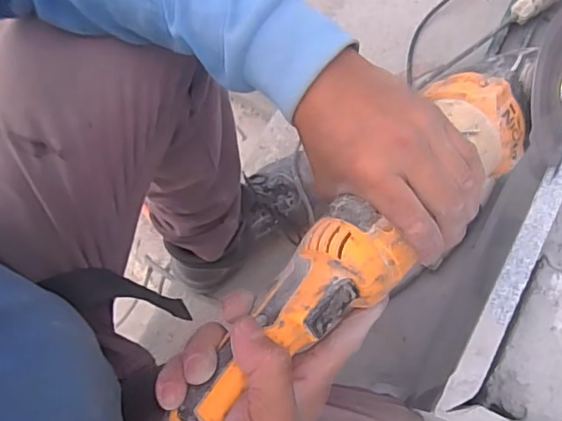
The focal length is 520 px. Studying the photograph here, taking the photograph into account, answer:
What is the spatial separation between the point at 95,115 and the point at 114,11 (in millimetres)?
86

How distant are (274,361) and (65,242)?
0.267 metres

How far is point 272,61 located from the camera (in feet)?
1.051

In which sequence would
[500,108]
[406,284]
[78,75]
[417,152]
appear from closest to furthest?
[417,152] < [500,108] < [78,75] < [406,284]

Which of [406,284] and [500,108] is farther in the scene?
[406,284]

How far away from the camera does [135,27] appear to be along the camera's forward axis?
37.3cm

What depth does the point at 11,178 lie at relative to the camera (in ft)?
1.446

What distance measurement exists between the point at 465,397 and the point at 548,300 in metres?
0.114

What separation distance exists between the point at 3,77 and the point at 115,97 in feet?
0.239

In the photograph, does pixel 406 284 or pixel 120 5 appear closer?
pixel 120 5

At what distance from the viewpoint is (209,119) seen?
1.695 feet

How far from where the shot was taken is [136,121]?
0.442 m

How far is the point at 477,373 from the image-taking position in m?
0.322

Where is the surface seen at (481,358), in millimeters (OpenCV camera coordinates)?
(136, 100, 325)

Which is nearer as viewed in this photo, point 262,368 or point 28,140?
point 262,368

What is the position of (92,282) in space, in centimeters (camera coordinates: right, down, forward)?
(-15.4, 6.4, 47.6)

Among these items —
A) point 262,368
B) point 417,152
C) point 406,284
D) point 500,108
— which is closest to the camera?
point 262,368

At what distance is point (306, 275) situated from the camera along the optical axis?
0.989 feet

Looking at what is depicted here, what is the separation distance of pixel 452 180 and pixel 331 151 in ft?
0.240

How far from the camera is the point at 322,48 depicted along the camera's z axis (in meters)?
0.318

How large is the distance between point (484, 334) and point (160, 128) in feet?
0.995

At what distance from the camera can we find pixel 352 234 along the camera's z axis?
29.3cm

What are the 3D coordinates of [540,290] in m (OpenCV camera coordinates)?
(0.205, 0.061, 0.375)
